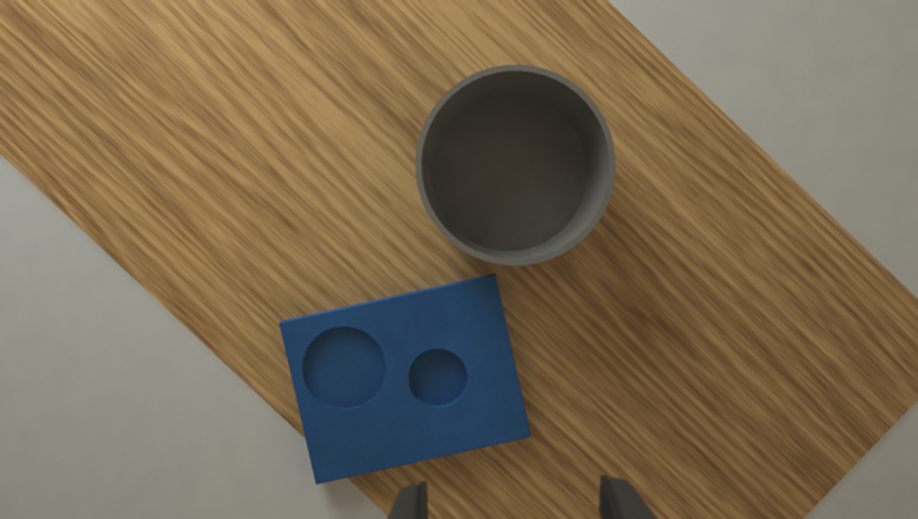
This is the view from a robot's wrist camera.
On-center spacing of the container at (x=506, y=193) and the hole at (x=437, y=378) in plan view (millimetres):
95
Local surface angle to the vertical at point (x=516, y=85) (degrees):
6
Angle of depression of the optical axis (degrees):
89
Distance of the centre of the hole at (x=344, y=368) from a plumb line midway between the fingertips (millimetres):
60
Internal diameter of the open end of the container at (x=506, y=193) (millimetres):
74
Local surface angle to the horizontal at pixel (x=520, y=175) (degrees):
0
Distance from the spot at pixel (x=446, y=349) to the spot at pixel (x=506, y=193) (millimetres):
74
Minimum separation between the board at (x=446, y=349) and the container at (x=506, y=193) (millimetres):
7
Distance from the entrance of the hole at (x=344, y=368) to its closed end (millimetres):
3
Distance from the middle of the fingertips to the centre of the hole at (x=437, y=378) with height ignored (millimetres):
26
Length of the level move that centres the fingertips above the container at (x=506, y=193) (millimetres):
71
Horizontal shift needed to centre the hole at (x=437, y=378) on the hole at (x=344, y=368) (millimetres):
41
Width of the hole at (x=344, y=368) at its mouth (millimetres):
37
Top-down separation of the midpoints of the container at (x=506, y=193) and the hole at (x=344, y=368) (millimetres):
112
